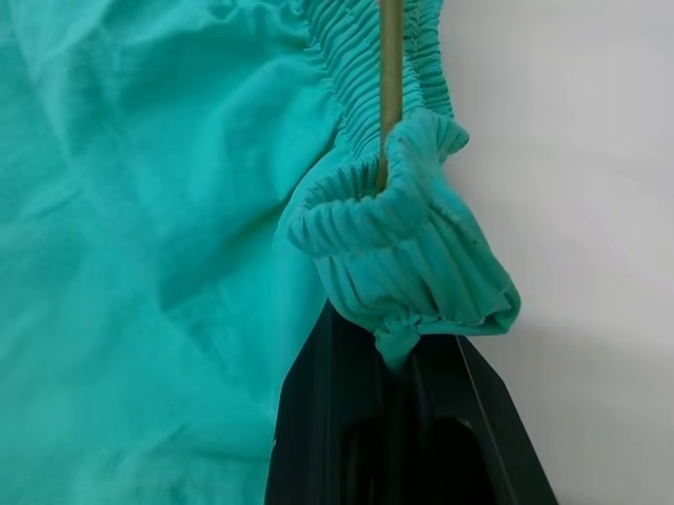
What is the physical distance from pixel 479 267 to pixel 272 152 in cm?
5.9

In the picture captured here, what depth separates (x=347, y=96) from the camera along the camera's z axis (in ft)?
0.309

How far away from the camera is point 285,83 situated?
0.101m

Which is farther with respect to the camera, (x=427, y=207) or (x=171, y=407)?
(x=171, y=407)

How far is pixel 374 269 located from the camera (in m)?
0.061

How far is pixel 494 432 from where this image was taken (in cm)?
5.8

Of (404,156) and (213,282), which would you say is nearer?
(404,156)

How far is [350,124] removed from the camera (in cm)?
9.3

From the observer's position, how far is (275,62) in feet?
0.333

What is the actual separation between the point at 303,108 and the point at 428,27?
33 millimetres

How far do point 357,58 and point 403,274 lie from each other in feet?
0.179

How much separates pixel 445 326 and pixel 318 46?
7.3cm

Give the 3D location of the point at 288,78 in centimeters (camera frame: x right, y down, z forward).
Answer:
(-1.1, -4.3, 10.1)

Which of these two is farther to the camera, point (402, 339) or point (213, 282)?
point (213, 282)

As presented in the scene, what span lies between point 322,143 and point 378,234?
0.047m

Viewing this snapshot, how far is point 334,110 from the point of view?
9.9 cm

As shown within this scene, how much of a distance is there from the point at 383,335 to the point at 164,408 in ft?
0.205

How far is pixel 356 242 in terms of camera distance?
6.0cm

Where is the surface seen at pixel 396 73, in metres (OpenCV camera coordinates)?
(0.011, -0.030, 0.070)

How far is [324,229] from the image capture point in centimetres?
6.1

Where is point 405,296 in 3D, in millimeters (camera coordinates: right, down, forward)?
(11, 6, 61)
